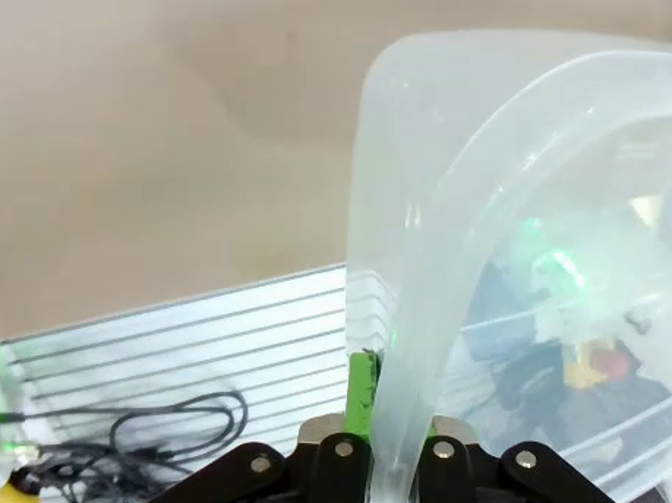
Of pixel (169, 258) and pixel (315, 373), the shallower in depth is pixel (169, 258).
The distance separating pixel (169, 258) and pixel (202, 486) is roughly 250 mm.
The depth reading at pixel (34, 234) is 292 mm.
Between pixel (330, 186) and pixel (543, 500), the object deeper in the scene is pixel (330, 186).
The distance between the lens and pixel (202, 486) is 95 mm.
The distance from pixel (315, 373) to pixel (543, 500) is 557 mm.
